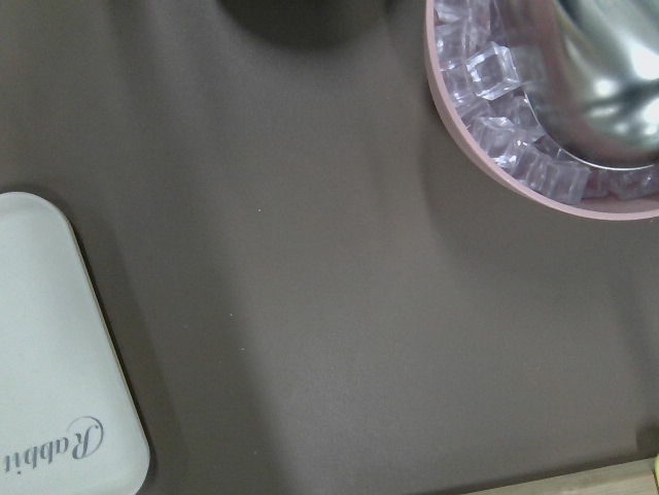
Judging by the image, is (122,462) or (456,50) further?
(122,462)

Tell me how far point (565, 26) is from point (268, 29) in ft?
0.61

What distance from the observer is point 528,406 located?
345 millimetres

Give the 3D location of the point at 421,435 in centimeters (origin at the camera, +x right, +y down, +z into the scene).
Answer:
(6.6, 13.7, 34.4)

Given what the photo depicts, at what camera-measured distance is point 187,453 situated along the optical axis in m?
0.34

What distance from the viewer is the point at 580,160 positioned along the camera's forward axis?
26.1cm

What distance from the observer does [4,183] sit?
1.059ft

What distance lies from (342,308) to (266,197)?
95 millimetres

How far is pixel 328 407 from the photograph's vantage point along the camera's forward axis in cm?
34.0

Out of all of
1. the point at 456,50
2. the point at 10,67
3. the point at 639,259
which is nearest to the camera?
the point at 456,50

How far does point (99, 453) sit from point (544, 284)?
1.109ft

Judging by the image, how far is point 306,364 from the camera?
33.8 cm

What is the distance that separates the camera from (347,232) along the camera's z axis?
1.096 feet

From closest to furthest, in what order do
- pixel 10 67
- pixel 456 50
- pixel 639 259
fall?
1. pixel 456 50
2. pixel 10 67
3. pixel 639 259

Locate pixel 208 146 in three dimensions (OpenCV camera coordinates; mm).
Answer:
(-84, -68, 327)

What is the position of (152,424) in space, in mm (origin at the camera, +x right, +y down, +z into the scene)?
(-126, 126, 336)

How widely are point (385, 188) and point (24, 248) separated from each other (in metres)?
0.25

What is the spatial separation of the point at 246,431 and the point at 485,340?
0.18 m

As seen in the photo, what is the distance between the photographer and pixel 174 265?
331mm

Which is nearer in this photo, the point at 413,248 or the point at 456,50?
the point at 456,50

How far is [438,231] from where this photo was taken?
336mm

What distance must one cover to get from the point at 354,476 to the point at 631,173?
268mm

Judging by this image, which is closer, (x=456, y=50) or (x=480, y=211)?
(x=456, y=50)
